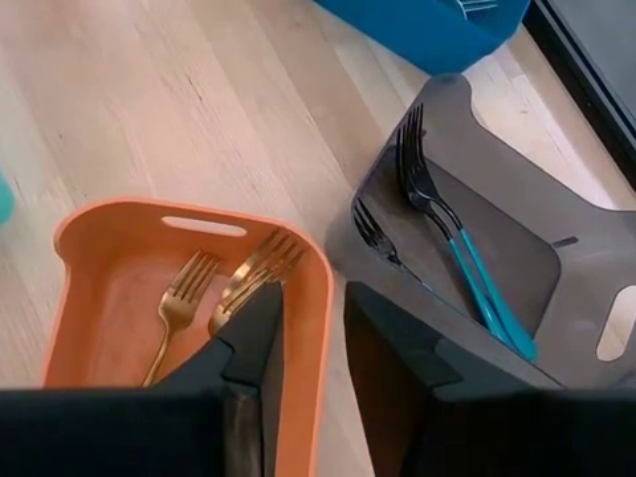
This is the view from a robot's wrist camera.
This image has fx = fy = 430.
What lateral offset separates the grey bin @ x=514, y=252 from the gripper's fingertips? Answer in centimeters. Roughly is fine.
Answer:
Should be 18 cm to the right.
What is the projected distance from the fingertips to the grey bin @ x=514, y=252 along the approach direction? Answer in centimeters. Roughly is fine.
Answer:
Still 22 cm.
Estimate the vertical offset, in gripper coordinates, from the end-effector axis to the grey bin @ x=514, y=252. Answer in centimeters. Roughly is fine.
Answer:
Shift 8 cm down.
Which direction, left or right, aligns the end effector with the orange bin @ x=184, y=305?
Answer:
My answer: left.
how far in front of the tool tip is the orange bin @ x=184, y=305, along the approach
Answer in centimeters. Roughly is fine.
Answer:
Around 15 cm to go.
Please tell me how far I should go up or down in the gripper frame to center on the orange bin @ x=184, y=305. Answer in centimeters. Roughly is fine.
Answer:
Shift 9 cm down.
